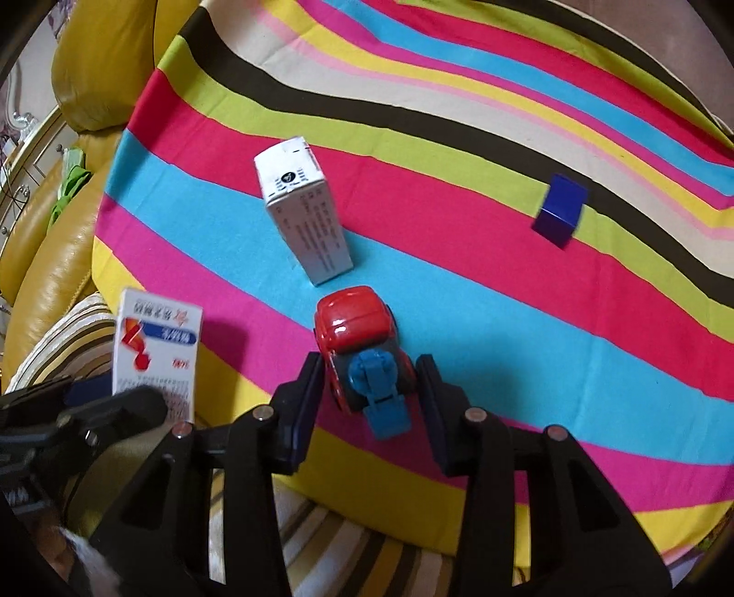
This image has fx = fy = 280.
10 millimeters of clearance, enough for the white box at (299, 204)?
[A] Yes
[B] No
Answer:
[B]
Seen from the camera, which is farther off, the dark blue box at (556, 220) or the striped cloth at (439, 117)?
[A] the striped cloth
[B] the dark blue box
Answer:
[A]
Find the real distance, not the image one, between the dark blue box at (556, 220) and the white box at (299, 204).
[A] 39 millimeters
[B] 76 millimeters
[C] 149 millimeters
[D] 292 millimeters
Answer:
[C]
